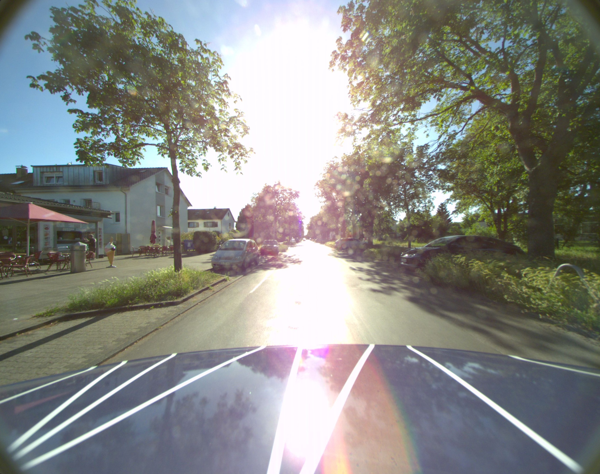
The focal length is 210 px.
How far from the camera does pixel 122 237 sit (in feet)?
63.8

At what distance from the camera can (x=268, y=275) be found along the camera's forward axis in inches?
385

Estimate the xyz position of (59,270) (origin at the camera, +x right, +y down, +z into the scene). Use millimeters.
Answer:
(-11410, 1493, 9962)

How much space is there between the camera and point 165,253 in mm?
17324

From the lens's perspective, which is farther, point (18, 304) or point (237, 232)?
point (237, 232)

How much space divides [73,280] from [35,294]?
2.15 metres

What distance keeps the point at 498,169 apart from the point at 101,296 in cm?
1974

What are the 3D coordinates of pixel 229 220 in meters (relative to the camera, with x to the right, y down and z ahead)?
(-17.53, -4.60, 51.63)

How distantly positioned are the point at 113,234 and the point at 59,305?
674 inches

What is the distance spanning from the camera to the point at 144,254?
20.5 m

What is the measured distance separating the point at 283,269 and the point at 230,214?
45.2 meters

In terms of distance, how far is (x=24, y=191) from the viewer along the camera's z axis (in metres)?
20.1

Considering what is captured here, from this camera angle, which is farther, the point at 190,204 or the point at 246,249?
the point at 190,204

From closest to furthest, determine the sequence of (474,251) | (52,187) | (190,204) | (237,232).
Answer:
(474,251), (52,187), (190,204), (237,232)

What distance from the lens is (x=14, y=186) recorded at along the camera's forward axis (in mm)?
21756

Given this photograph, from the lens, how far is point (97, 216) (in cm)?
1464

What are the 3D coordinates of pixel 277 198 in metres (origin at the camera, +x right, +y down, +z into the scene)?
(-3.59, -6.06, 31.42)

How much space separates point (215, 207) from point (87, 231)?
40.5 meters

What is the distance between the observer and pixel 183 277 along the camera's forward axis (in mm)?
7037

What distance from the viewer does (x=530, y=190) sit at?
6.60m

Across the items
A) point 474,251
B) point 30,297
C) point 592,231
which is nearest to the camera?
point 30,297

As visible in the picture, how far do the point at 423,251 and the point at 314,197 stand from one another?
104ft

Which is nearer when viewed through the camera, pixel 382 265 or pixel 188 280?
pixel 188 280
